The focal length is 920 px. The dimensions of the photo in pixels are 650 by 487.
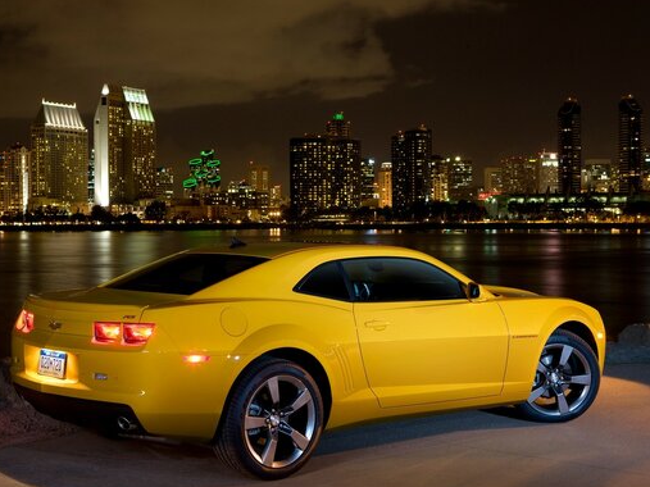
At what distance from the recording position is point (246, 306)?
5.61m

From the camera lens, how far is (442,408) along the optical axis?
648 cm

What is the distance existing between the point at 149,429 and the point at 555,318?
3418 mm

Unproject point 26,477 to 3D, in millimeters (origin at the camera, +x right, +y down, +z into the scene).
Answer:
(-1820, 1425, 5615)

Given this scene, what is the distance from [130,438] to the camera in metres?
6.50

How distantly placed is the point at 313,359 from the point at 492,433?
1794mm

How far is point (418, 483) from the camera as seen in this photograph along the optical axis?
5500 millimetres

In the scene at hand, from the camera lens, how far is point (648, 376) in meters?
9.15

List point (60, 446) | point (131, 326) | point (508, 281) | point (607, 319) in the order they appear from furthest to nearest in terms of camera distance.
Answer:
1. point (508, 281)
2. point (607, 319)
3. point (60, 446)
4. point (131, 326)

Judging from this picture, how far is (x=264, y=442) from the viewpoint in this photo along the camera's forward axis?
563 cm

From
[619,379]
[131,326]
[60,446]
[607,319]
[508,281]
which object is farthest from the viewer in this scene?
[508,281]

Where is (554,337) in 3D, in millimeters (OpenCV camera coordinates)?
(1796, 738, 7244)

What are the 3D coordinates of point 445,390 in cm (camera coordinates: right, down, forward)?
(84, 102, 645)

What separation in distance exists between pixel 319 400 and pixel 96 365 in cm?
139

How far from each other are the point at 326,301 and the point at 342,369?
1.47 ft

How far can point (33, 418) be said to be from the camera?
7147 millimetres

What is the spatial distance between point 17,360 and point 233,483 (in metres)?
1.66

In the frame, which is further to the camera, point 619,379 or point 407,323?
point 619,379

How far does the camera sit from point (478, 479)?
5585 mm

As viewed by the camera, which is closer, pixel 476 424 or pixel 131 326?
pixel 131 326

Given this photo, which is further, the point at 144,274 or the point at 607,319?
the point at 607,319

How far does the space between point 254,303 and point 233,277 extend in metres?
0.24

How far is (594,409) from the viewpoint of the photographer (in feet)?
25.1
